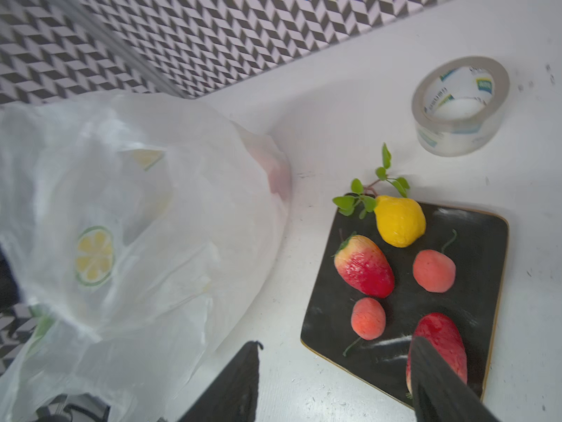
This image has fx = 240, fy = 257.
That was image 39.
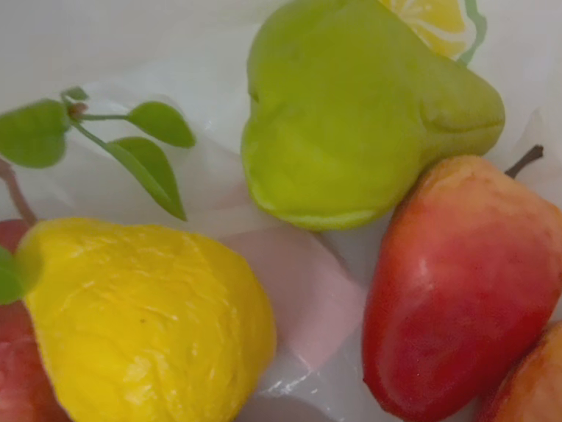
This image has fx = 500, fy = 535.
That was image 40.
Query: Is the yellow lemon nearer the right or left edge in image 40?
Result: left
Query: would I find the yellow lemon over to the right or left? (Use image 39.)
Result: right
